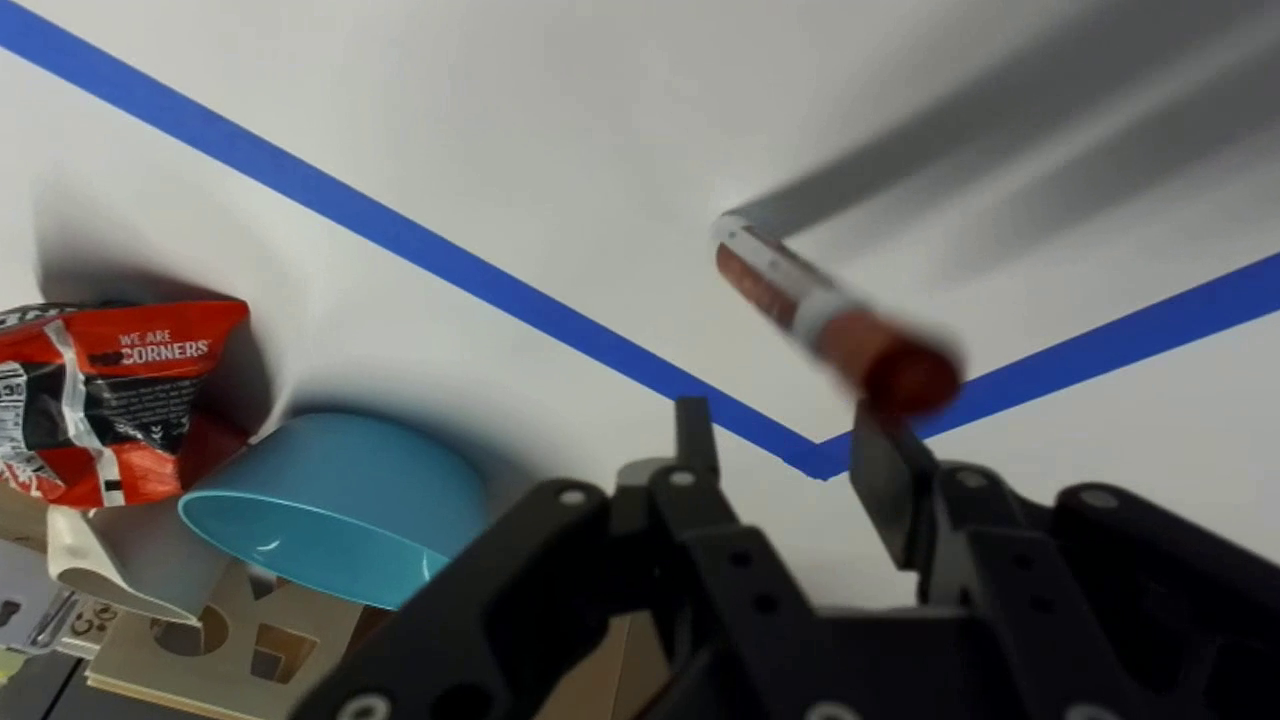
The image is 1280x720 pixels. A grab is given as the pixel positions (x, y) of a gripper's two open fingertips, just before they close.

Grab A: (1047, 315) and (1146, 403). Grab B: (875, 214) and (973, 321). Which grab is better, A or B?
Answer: B

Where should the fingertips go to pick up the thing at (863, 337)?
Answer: [[702, 351], [1070, 267]]

